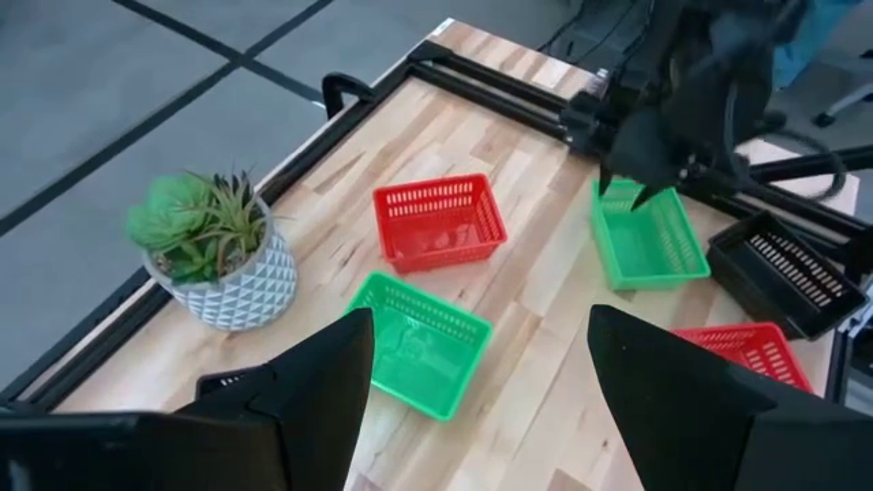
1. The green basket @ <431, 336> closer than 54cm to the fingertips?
yes
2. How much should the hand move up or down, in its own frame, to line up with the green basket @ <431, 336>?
down by 22.3cm
